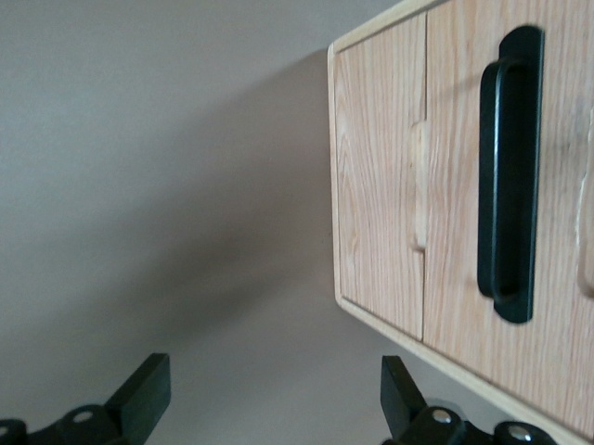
- sideways and up-down fingertip shift to the handle (metres): right by 0.160; up by 0.072
- approach-axis distance from the gripper tips to the handle (metres): 0.100
